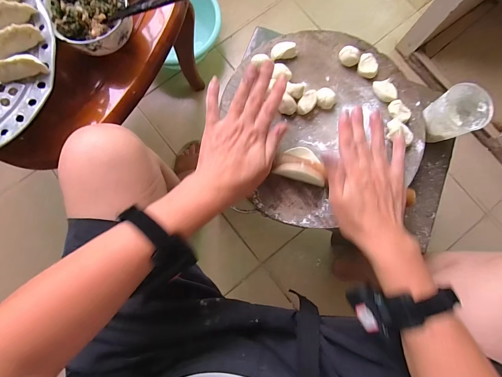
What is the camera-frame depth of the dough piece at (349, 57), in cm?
40.1
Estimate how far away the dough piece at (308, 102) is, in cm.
38.9
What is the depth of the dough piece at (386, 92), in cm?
39.8
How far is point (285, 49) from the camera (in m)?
0.394
